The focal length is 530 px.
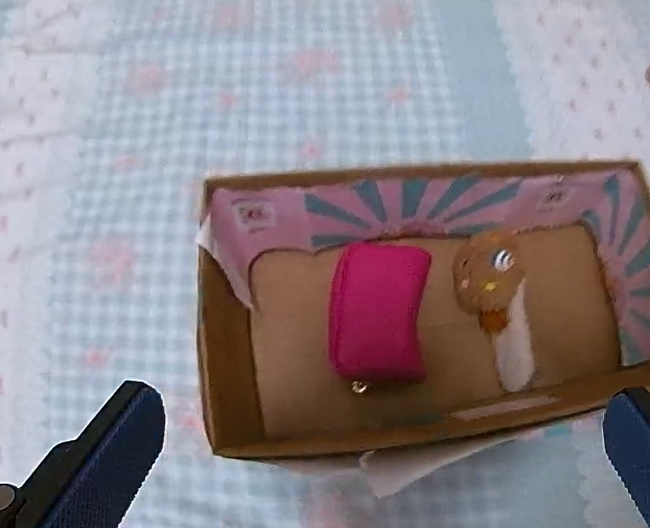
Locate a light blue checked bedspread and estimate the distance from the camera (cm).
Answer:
(129,101), 49.3 cm

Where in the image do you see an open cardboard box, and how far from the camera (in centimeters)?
(227, 364), 33.5 centimeters

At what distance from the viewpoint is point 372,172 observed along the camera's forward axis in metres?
0.34

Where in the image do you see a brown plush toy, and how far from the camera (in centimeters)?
(489, 277), 38.3 centimeters

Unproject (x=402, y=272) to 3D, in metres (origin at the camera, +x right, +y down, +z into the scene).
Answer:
(0.056, 0.006, 0.378)

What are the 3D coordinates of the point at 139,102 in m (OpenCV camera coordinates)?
(-0.192, -0.161, 0.493)

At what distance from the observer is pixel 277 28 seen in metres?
0.52

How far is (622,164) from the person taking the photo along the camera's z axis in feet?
1.13

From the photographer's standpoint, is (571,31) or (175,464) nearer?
(175,464)

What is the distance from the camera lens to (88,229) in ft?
1.47

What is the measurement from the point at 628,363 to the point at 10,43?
0.77 metres

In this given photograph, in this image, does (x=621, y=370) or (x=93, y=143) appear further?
(x=93, y=143)

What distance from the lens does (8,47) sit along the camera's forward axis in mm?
543

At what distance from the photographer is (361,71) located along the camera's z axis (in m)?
0.49

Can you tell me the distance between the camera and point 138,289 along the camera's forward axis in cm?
42.6

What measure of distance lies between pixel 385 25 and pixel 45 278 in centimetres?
42.4

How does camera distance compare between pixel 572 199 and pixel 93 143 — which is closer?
pixel 572 199

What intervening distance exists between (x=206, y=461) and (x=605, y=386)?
0.30m

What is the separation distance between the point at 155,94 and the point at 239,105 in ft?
0.31

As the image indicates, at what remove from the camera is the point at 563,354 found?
390 mm

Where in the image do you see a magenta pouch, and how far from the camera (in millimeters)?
(378,321), 365 millimeters
